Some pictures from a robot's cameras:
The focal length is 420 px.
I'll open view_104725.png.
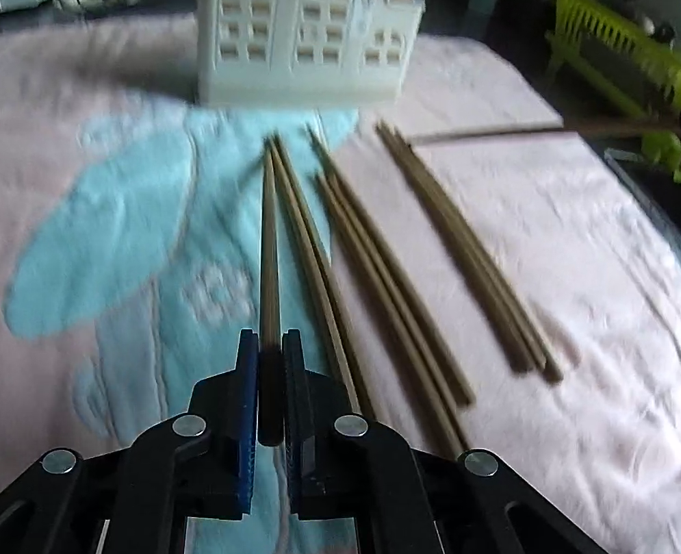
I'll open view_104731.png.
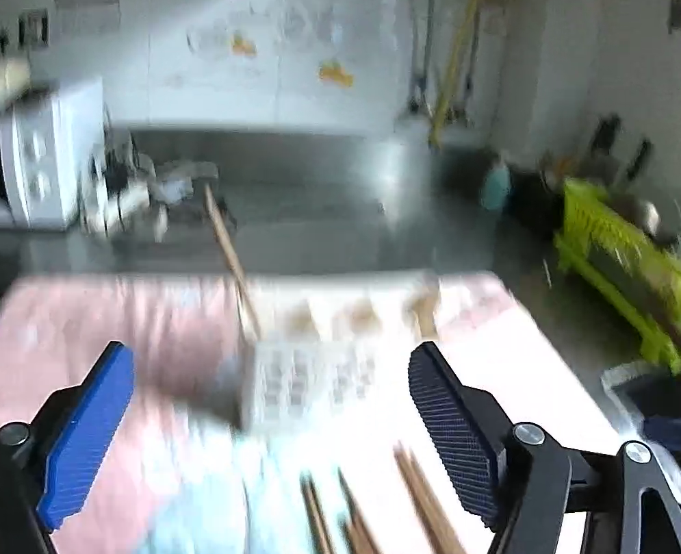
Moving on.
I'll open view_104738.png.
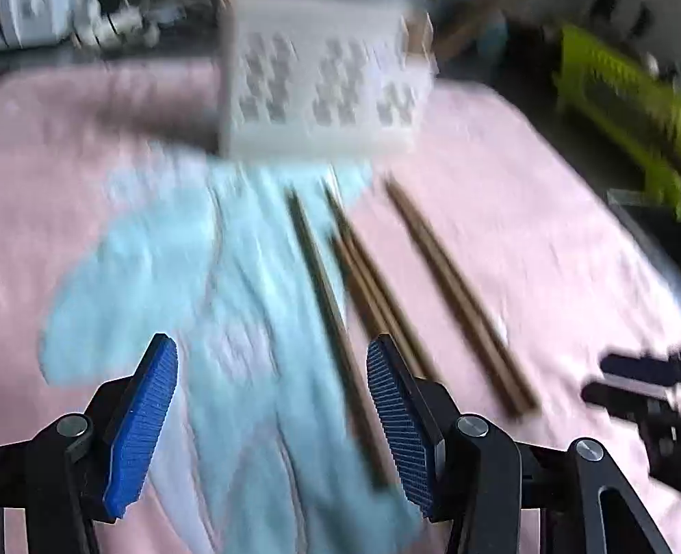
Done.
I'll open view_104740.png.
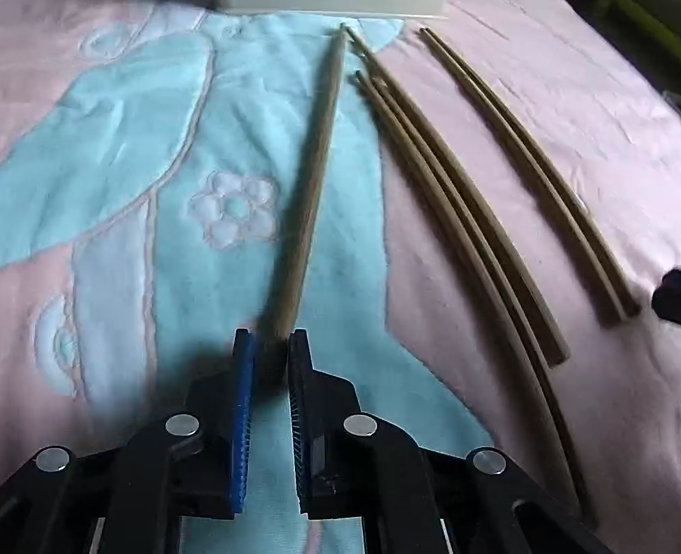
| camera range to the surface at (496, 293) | 15 centimetres. |
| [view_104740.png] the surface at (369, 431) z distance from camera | 8 centimetres. |
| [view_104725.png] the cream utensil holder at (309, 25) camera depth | 29 centimetres. |
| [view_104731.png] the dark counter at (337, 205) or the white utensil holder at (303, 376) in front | The white utensil holder. |
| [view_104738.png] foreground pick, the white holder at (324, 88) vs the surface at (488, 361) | The surface at (488, 361). |
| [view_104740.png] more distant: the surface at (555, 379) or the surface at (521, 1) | The surface at (521, 1). |
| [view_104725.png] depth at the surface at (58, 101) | 29 centimetres. |
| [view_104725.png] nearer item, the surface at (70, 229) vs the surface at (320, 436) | The surface at (320, 436). |
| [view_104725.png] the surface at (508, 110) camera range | 45 centimetres. |
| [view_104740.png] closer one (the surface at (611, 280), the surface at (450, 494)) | The surface at (450, 494). |
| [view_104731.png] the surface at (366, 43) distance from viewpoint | 96 centimetres. |
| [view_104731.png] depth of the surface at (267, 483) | 35 centimetres. |
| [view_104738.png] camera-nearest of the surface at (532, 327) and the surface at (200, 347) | The surface at (200, 347). |
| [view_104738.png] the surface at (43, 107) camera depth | 37 centimetres. |
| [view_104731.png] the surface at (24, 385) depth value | 36 centimetres. |
